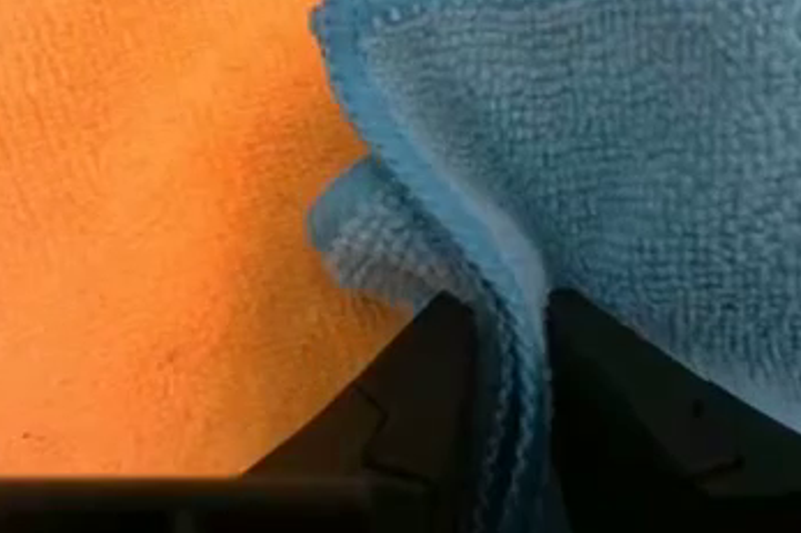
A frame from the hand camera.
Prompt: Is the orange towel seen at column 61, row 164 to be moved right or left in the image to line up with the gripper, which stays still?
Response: right

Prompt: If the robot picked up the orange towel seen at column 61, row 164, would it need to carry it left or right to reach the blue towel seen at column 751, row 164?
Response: right

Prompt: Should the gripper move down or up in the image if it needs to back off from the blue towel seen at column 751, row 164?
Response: down

